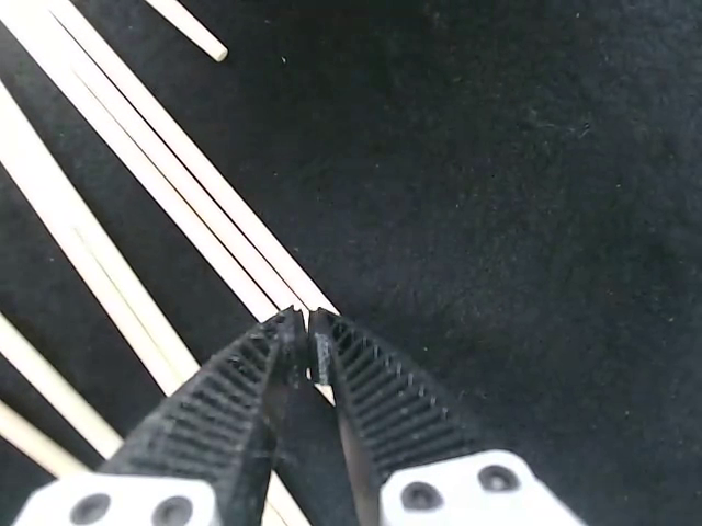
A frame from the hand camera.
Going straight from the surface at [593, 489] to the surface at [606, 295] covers 5.7 cm.
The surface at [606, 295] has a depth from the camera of 15.0 cm.
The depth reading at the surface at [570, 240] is 15.0 cm.
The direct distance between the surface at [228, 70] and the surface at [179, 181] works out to 3.5 cm.
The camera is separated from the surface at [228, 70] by 14.5 cm.
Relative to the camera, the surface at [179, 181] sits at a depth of 14.2 cm.
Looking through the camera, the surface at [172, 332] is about 14.0 cm away.
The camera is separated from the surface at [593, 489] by 14.7 cm.
